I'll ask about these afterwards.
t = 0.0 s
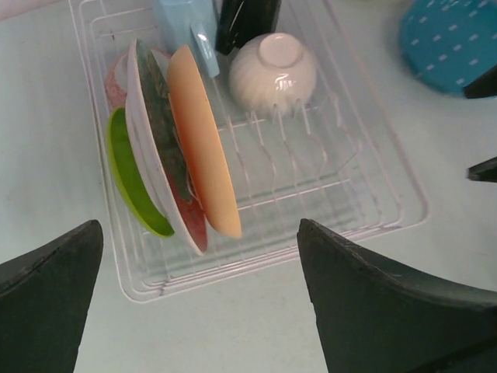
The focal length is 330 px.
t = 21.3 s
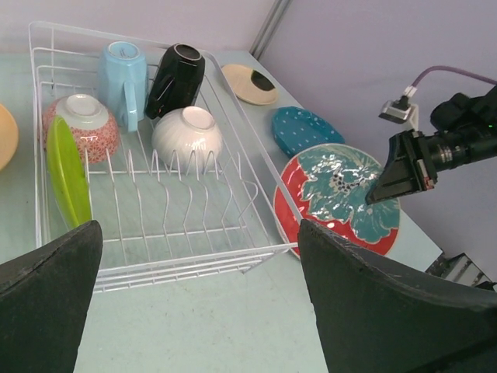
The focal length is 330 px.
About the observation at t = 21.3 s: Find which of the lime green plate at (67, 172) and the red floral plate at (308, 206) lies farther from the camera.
the red floral plate
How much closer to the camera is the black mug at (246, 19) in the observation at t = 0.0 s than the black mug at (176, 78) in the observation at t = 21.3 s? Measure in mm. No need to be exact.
118 mm
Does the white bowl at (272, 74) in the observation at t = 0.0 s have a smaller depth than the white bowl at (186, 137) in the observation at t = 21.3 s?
yep
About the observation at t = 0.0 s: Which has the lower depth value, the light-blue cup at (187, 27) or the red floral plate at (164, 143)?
the red floral plate
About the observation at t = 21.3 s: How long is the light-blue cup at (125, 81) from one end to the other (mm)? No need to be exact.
about 127 mm
